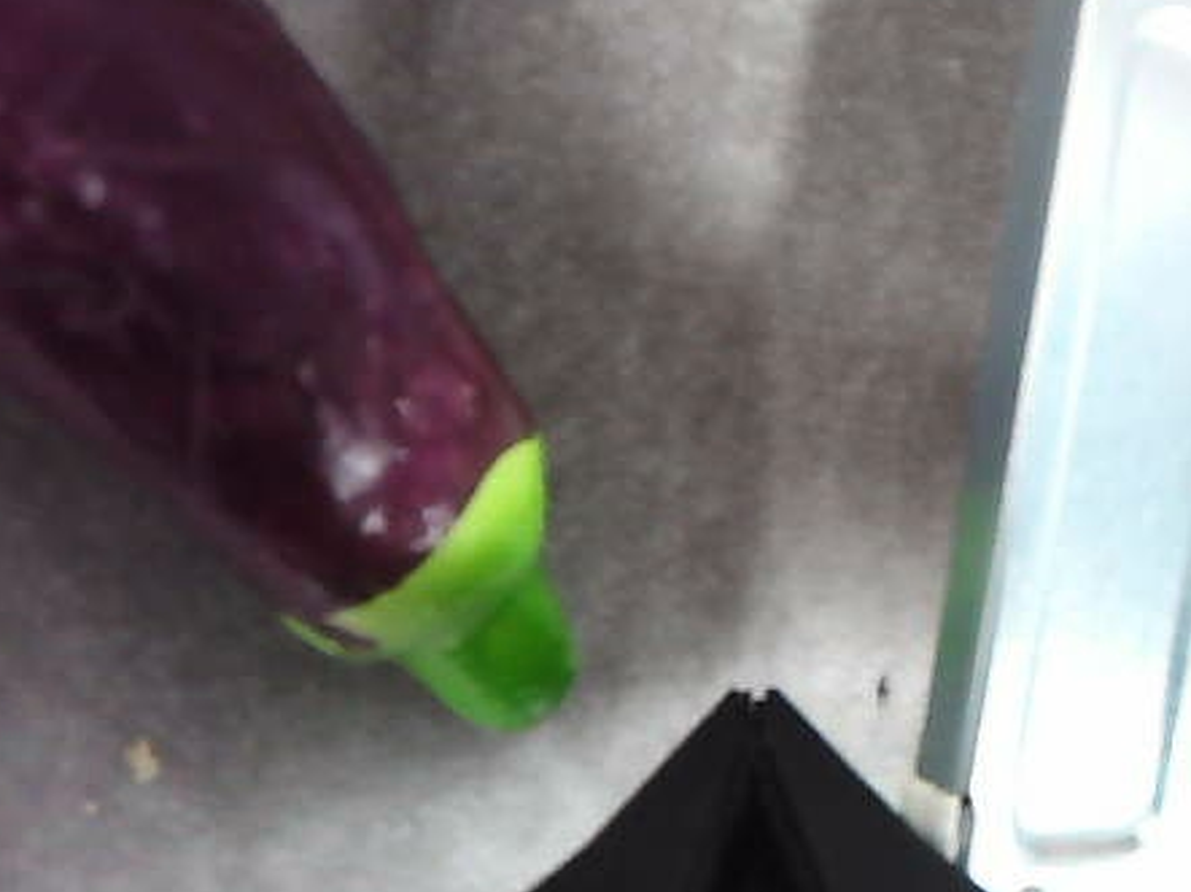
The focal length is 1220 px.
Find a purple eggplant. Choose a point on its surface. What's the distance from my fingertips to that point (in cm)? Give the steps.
Where the fingertips would meet: pixel (763, 778), depth: about 12.3 cm
Purple eggplant: pixel (130, 200), depth: about 8.0 cm
Forward = object depth - fingertip depth = 8.0 - 12.3 = -4.3 cm
Right of the fingertips: about -4.1 cm
Down from the fingertips: about -4.8 cm
Total distance = sqrt(forward^2 + right^2 + down^2) = sqrt((-4.3)^2 + (-4.1)^2 + (-4.8)^2) = 7.6 cm
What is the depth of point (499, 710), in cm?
11.4
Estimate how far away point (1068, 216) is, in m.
0.094
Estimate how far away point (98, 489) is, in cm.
10.9
